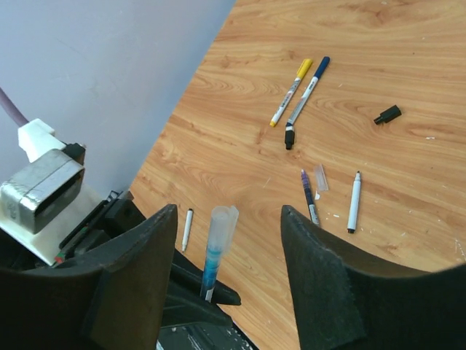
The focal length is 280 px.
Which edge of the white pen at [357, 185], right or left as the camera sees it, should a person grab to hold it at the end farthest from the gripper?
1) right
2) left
1)
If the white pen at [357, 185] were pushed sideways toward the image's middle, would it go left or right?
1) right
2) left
2)
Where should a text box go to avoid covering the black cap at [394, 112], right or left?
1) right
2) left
2)
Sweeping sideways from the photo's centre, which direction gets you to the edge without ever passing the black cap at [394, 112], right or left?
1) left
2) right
1)
